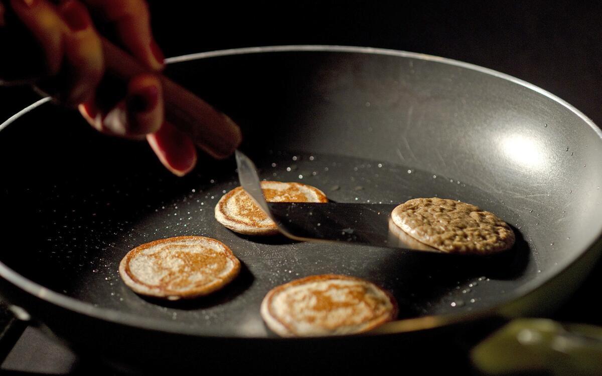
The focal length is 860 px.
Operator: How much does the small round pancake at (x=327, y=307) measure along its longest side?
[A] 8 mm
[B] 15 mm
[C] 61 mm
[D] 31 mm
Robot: [C]
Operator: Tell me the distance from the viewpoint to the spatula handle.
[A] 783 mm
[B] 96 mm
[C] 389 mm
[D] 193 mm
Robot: [C]
